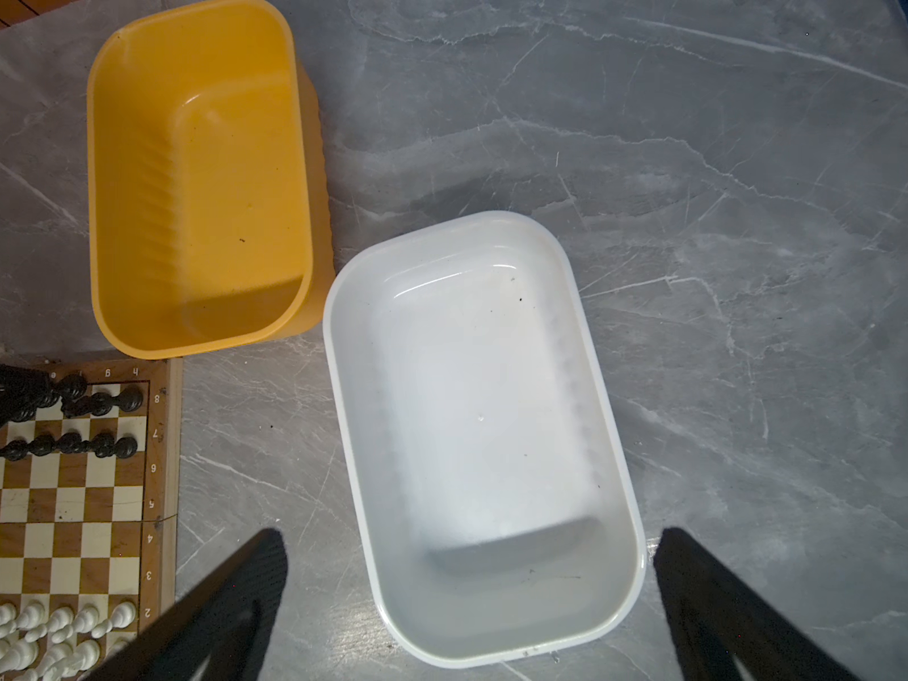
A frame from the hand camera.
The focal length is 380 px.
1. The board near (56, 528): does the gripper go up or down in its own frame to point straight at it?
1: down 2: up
1
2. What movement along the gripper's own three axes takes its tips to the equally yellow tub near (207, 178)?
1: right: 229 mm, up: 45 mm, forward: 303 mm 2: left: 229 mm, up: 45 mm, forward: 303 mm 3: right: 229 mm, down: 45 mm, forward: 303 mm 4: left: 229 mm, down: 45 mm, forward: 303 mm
2
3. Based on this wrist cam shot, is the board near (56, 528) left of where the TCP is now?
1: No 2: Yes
2
